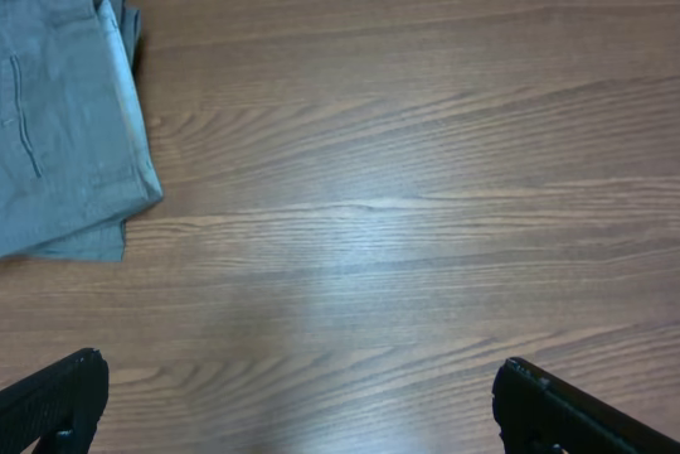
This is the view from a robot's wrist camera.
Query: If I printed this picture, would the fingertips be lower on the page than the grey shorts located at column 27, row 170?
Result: yes
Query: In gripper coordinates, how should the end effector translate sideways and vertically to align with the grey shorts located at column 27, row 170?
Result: 27.3 cm to the left, 5.3 cm down
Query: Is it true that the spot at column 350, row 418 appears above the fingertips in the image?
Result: no
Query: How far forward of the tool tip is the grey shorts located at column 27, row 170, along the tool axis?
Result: 31.3 cm
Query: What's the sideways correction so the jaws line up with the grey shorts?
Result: 27.3 cm to the left
